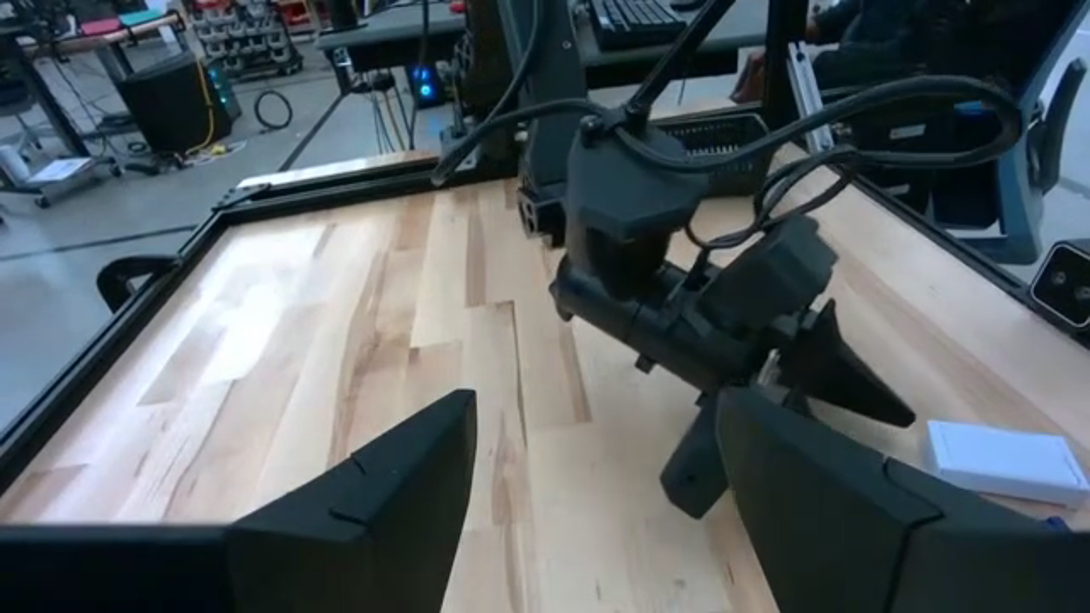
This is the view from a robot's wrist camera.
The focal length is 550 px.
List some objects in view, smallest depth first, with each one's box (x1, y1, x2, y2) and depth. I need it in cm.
- white box: [928, 421, 1090, 507]; 27.0 cm
- blue office chair: [852, 0, 1090, 264]; 86.2 cm
- black computer tower: [118, 53, 240, 153]; 359.9 cm

